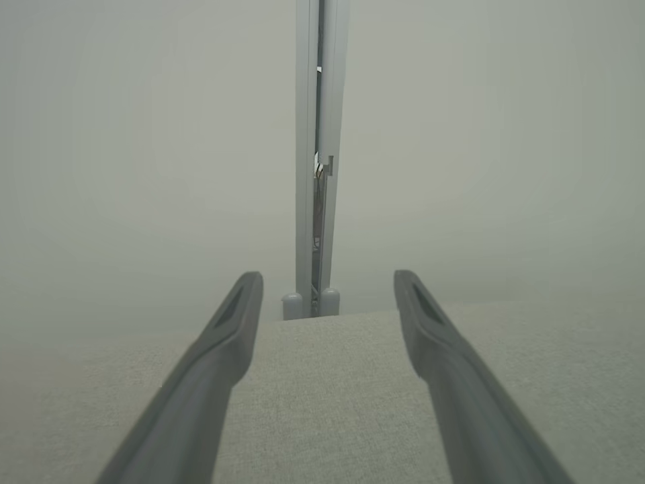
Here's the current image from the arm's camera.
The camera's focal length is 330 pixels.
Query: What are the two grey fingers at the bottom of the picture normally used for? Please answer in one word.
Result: Gripping
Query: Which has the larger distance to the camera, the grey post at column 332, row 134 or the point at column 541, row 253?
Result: The point at column 541, row 253 sits farther back.
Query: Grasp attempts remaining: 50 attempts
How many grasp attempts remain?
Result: There are 50 attempts remaining.
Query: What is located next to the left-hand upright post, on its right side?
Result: Another grey upright post stands next to it.
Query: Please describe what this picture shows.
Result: Two grey gripper fingers extend over a pale, textured surface towards a pair of grey upright posts standing close together against a plain, pale background.
